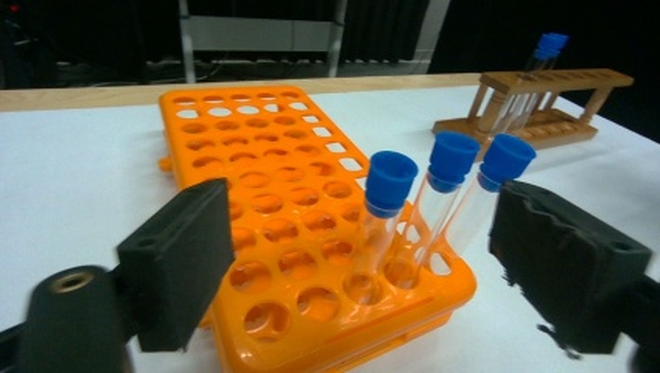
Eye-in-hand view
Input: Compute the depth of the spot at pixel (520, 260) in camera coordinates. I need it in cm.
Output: 8.1 centimetres
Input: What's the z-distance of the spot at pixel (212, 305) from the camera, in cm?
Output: 14.0 centimetres
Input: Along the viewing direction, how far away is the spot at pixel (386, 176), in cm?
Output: 10.6 centimetres
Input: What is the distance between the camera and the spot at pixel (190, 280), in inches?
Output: 2.9 inches
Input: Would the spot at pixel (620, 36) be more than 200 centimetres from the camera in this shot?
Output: no
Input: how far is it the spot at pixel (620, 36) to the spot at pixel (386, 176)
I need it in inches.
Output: 47.8 inches
